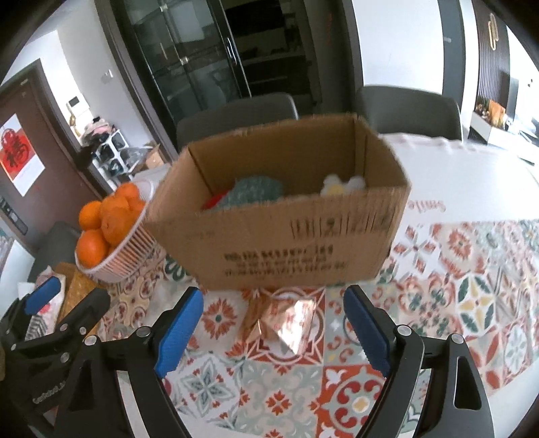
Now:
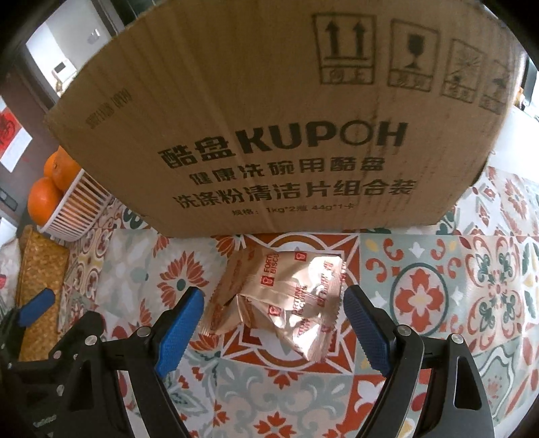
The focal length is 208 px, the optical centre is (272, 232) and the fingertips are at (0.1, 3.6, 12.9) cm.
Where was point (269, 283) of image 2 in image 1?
[274, 314]
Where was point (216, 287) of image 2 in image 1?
[244, 318]
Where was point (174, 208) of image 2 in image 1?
[220, 275]
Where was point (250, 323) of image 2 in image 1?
[264, 336]
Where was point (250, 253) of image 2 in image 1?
[262, 299]
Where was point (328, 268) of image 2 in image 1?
[305, 307]
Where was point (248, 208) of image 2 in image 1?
[262, 276]
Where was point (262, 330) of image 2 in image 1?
[271, 340]
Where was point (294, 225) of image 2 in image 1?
[287, 282]
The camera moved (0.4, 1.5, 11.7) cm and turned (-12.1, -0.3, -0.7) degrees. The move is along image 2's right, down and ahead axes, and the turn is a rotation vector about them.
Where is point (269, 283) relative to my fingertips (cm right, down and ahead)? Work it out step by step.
Match in image 1: (274, 314)
Lens distortion: too large to triangulate
Depth by eye ≈ 11.1 cm
Right of the camera = (x - centre x) × depth / focal length = (269 - 272) × 11.1 / 208 = -0.2 cm
Down from the camera = (y - centre y) × depth / focal length = (283 - 232) × 11.1 / 208 = 2.7 cm
From the fingertips = (right, down, depth) - fingertips = (-0.2, 2.7, 11.1) - (0.1, 3.6, 12.9) = (-0.3, -0.9, -1.8) cm
Is that point where the fingertips would close? maybe
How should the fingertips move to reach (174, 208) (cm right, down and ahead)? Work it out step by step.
Match in image 1: (220, 275)
Lens distortion: too large to triangulate
Depth by eye ≈ 12.4 cm
Right of the camera ≈ -6.4 cm
Down from the camera ≈ -1.5 cm
From the fingertips = (right, down, depth) - fingertips = (-6.4, -1.5, 12.4) - (0.1, 3.6, 12.9) = (-6.5, -5.1, -0.5) cm
Is that point where the fingertips would close? no
